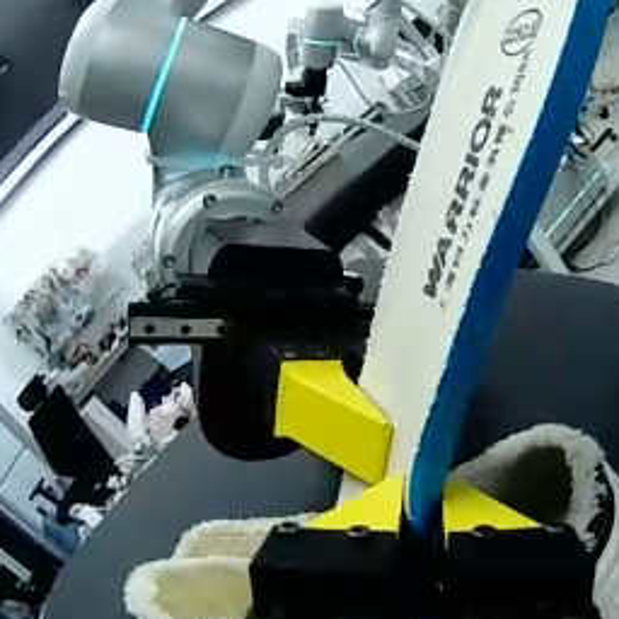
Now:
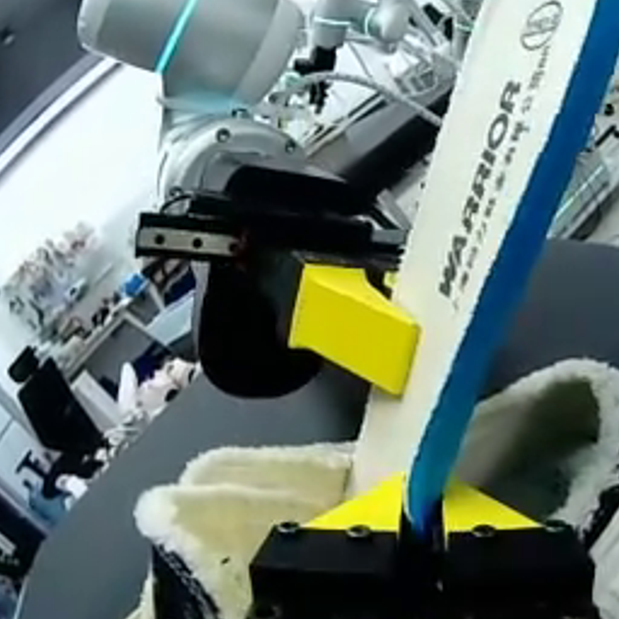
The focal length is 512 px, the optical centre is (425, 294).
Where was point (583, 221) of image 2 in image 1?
[583, 227]
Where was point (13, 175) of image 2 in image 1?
[14, 204]
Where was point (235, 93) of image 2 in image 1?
[222, 146]
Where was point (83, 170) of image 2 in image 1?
[83, 196]
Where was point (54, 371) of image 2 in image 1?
[63, 398]
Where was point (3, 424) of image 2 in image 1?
[15, 452]
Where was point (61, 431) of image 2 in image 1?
[73, 458]
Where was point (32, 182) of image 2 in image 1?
[33, 210]
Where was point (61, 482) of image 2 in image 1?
[74, 510]
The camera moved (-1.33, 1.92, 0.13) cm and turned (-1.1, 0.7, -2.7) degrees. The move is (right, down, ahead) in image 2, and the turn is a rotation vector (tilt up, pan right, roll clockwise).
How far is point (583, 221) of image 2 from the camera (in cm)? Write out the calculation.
Same point in image 1: (583, 227)
Lens distortion: too large to triangulate
Estimated depth: about 177.0 cm
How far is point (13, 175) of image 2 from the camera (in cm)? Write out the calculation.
Same point in image 1: (14, 204)
Lens distortion: too large to triangulate
Estimated depth: about 358.5 cm
